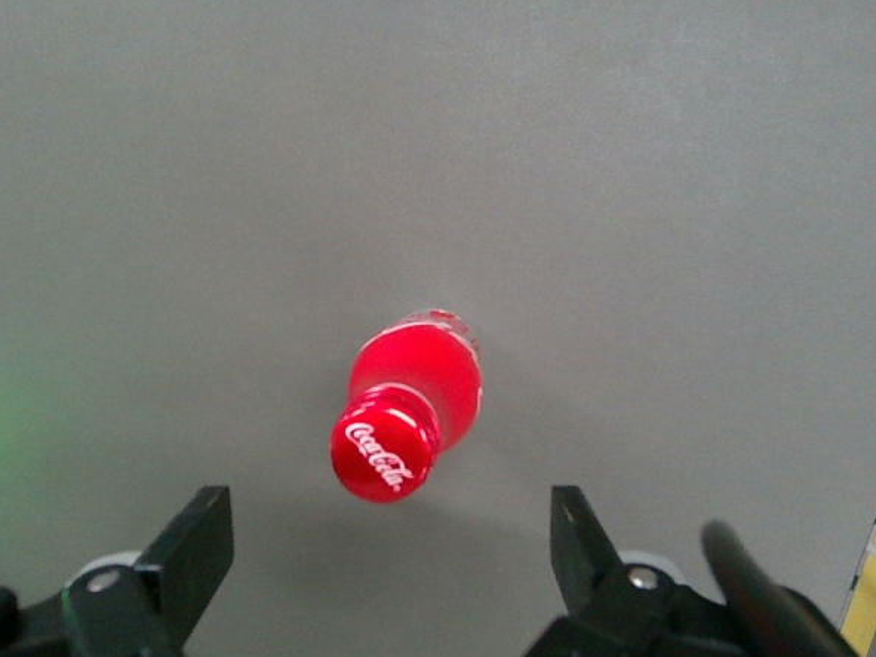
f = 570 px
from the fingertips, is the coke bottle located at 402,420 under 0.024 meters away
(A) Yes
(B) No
B
